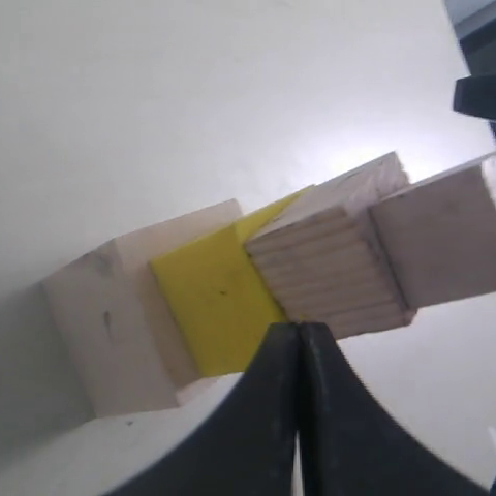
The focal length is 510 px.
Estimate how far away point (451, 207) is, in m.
0.159
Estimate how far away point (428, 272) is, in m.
0.169
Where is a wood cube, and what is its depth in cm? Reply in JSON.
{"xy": [466, 231], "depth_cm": 15.8}
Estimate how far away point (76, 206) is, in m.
0.302
